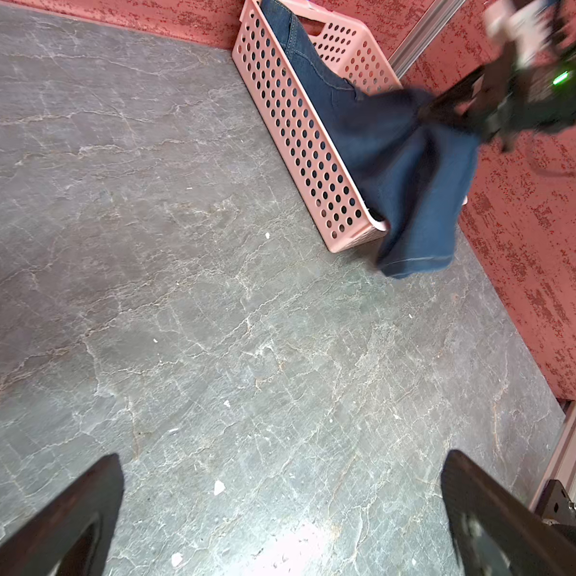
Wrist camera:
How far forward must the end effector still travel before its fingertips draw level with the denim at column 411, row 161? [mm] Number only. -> 349
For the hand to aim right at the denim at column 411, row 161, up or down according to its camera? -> up
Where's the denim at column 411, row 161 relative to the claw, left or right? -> right
